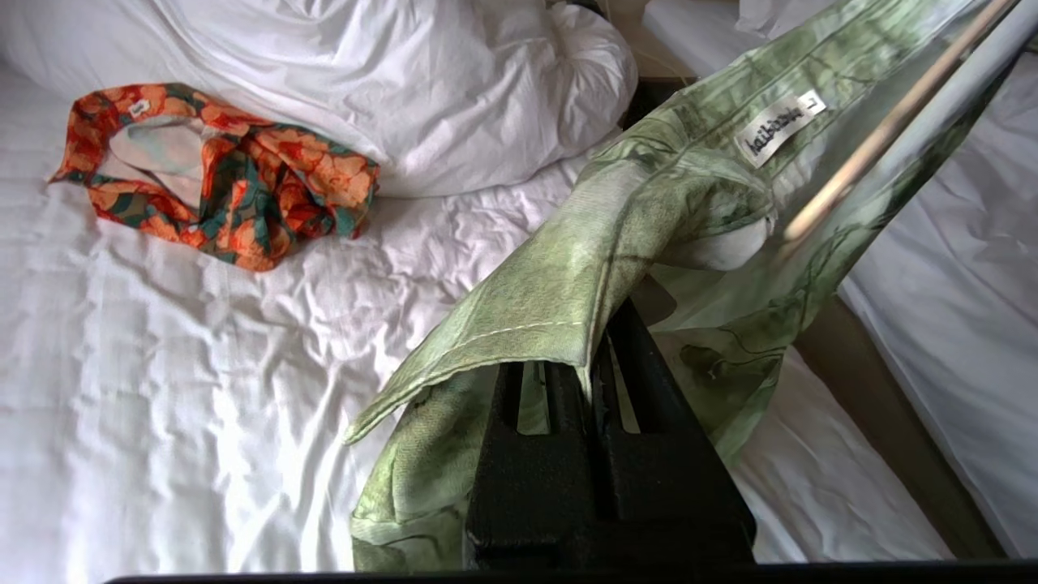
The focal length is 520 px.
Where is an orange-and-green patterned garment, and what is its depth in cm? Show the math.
Location: (221, 179)
Edges: (68, 125), (359, 227)
Size in the image = sqrt((359 - 68)^2 + (227 - 125)^2) = 308 px
True size ≈ 45.1 cm
Depth = focal length * true size / size in the image = 520 * 45.1 / 308 = 76.1 cm
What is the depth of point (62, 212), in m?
0.721
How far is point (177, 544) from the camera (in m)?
0.496
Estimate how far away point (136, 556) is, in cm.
48.4
